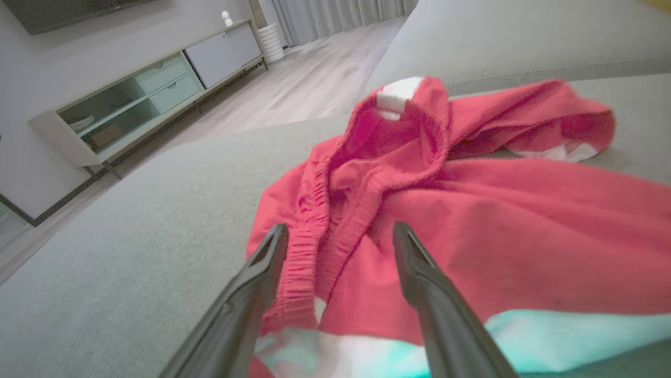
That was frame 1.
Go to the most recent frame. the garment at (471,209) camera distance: 116 millimetres.
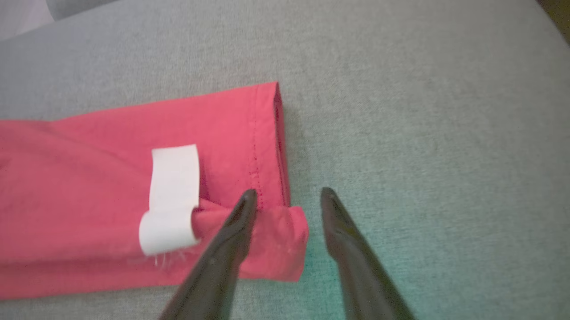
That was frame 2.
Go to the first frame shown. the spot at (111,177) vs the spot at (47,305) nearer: The spot at (47,305).
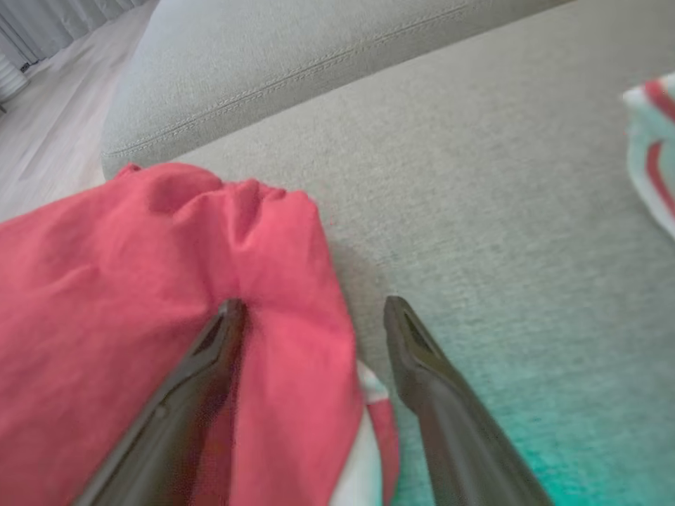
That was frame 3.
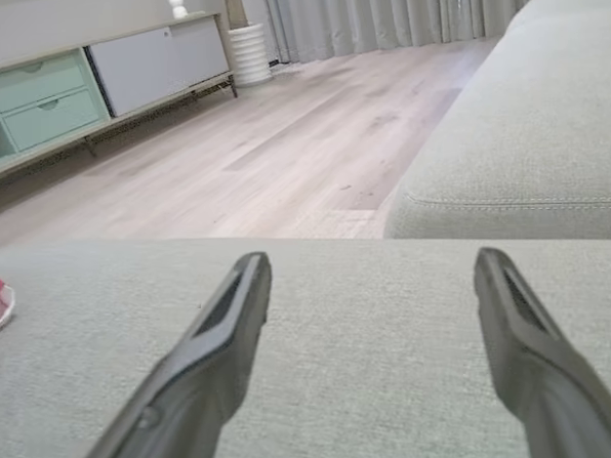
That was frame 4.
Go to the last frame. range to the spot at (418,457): 183 millimetres.
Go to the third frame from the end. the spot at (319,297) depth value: 121 millimetres.
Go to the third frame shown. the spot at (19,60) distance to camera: 2689 millimetres.
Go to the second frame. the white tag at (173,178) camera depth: 119 millimetres.
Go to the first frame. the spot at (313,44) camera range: 3101 millimetres.
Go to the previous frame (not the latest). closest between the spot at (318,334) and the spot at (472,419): The spot at (472,419).
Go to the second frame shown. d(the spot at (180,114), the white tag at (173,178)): 48 millimetres.
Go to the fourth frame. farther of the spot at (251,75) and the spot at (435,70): The spot at (251,75).
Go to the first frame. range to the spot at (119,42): 1832 millimetres.
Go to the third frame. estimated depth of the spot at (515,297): 102 millimetres.
